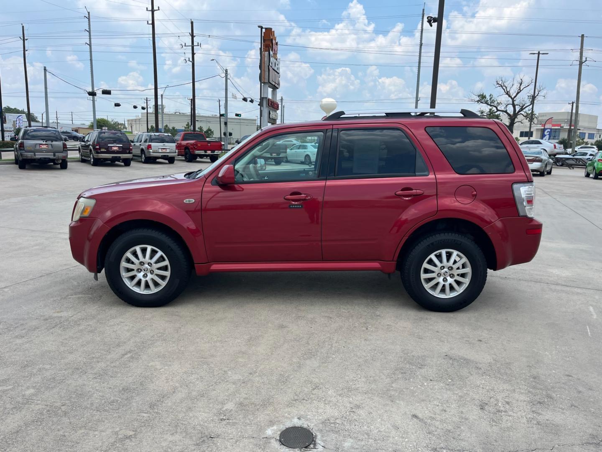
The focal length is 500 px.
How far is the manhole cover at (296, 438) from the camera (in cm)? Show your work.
Edge pixels: (279, 436), (314, 438)
Real size: about 20.6 cm
Size in the image = sqrt((314 - 279)^2 + (438 - 436)^2) = 35 px
Depth = focal length * real size / size in the image = 500 * 20.6 / 35 = 294.3 cm
